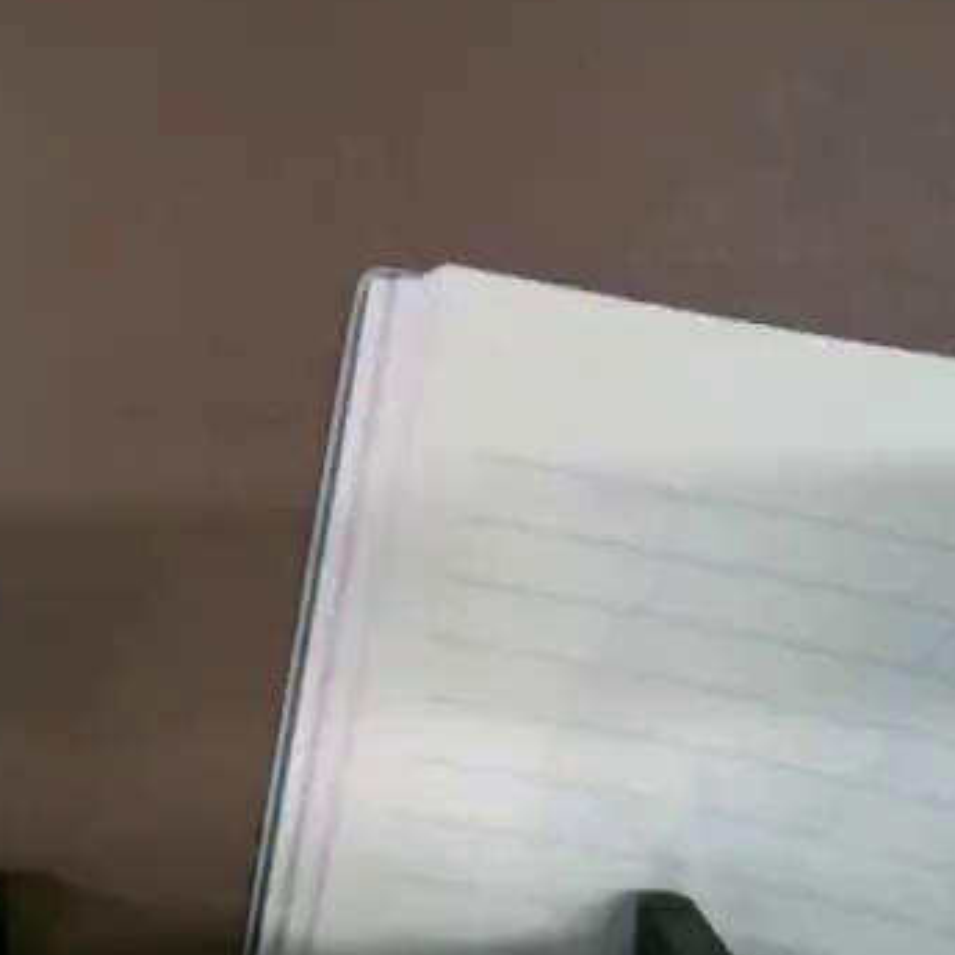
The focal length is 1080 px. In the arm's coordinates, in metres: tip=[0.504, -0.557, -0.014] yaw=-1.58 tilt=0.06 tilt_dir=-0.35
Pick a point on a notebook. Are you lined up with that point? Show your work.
Notebook: at (862, 646)
Spot straight below the gripper: (327, 897)
Error right in the image ~ 0.069 m
Error up in the image ~ 0.040 m
Image right, in the arm's axes = (cos(yaw), sin(yaw)) = (cos(-1.58), sin(-1.58)) = (-0.009, -1.000)
Image up, in the arm's axes = (-sin(yaw), cos(yaw)) = (1.000, -0.009)
Move = error right * image right + error up * image up = 0.069 * (-0.009, -1.000) + 0.040 * (1.000, -0.009) = (0.039, -0.069) m
New position = tip + move = (0.504, -0.557) + (0.039, -0.069) = (0.543, -0.626) m
Length of the move = sqrt(0.039**2 + (-0.069)**2) = 0.079 m
Lined up (within 0.02 m)? 0.079 >= 0.02, so no
